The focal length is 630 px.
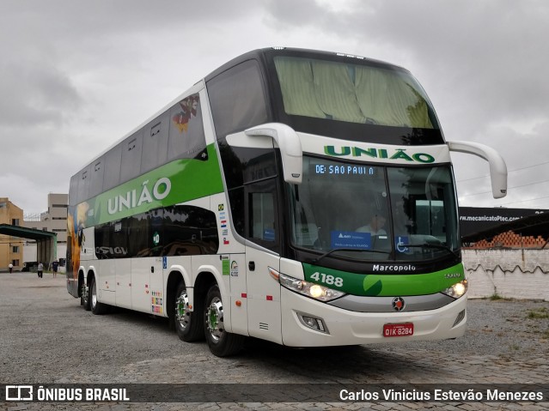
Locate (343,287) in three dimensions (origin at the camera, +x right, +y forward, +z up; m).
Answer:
(0.77, 7.00, -0.92)

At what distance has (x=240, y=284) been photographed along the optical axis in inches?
324

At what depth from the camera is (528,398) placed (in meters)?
6.38

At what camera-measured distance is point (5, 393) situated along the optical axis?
22.4ft

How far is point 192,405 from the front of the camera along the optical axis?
6187mm

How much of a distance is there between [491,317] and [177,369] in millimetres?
8094

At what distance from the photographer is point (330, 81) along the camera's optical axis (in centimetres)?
818

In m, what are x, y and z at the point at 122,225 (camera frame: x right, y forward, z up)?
(-3.40, 14.01, -0.44)

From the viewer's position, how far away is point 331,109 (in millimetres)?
7860

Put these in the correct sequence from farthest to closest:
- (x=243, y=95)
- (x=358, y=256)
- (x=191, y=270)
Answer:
1. (x=191, y=270)
2. (x=243, y=95)
3. (x=358, y=256)

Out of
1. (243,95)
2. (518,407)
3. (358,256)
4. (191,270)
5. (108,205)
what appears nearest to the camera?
(518,407)

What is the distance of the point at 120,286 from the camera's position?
46.4 ft

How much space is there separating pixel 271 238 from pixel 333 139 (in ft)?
4.66

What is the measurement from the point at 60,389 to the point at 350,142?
173 inches

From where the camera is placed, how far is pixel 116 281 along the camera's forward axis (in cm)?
1450

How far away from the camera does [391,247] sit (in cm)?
731

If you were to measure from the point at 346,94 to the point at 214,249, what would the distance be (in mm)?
2938

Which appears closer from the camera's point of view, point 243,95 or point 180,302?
point 243,95

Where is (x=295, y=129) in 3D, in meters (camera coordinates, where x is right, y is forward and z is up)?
(0.26, 7.51, 0.92)

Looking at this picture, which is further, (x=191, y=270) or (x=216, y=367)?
(x=191, y=270)

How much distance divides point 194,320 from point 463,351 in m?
4.18

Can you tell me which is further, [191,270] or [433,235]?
[191,270]

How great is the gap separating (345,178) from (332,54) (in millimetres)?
2081
